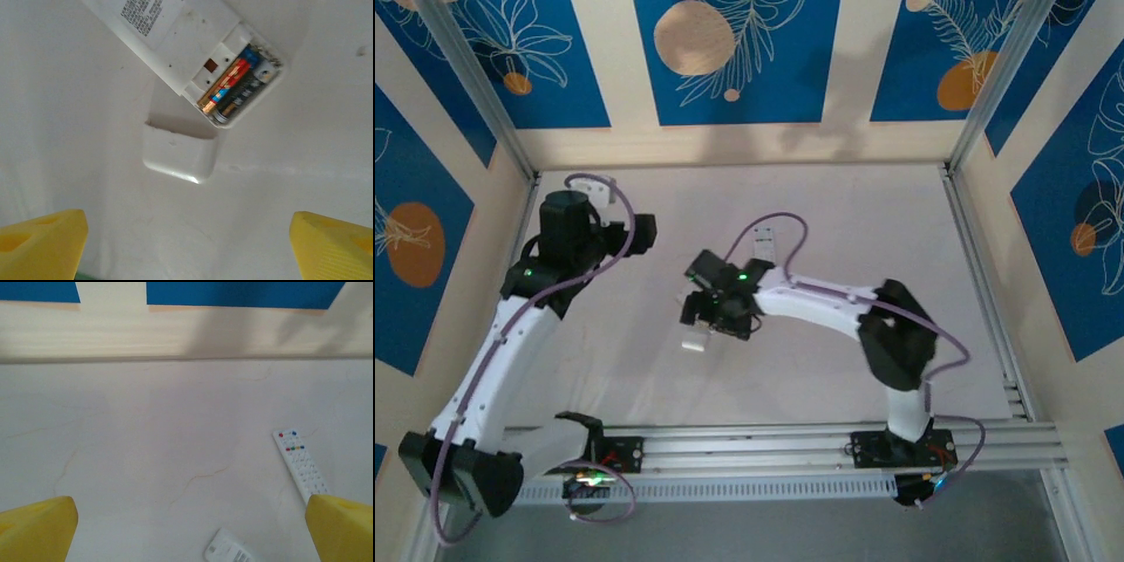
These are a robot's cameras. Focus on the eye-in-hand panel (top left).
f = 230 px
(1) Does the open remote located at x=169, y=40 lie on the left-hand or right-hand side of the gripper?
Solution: left
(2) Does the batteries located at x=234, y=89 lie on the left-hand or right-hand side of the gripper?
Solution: right
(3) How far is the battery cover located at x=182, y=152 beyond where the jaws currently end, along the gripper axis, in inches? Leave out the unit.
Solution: 3.1
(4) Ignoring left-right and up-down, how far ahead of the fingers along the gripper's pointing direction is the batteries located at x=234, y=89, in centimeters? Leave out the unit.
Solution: 5.8
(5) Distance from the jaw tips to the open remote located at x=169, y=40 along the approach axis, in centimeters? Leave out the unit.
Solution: 7.0
